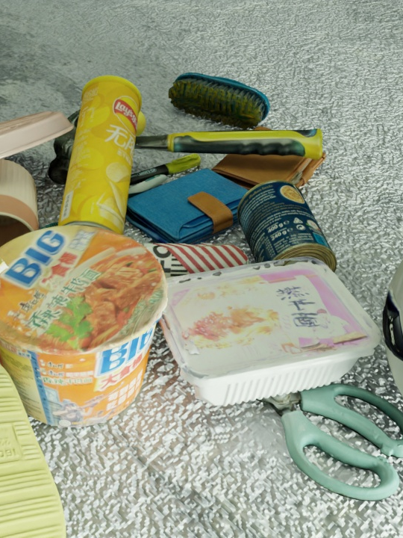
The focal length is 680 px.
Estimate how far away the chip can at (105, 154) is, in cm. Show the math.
Opposite edges: (116, 76), (91, 225)
Real size across the line of sight ≈ 16.5 cm
Apparent size = √((116 - 91)² + (225 - 76)²) = 151 px
Distance from the camera = focal length × real size / apparent size = 680 × 16.5 / 151 = 74.3 cm
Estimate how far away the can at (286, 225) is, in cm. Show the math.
Opposite edges: (285, 181), (331, 269)
Real size across the line of sight ≈ 10.3 cm
Apparent size = √((331 - 285)² + (269 - 181)²) = 99 px
Distance from the camera = focal length × real size / apparent size = 680 × 10.3 / 99 = 70.7 cm
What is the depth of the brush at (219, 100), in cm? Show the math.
Opposite edges: (172, 85), (268, 113)
Real size across the line of sight ≈ 14.0 cm
Apparent size = √((268 - 172)² + (113 - 85)²) = 100 px
Distance from the camera = focal length × real size / apparent size = 680 × 14.0 / 100 = 95.2 cm
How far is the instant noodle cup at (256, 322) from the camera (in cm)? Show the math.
Opposite edges: (169, 349), (369, 315)
Real size across the line of sight ≈ 17.7 cm
Apparent size = √((369 - 169)² + (349 - 315)²) = 203 px
Distance from the camera = focal length × real size / apparent size = 680 × 17.7 / 203 = 59.3 cm
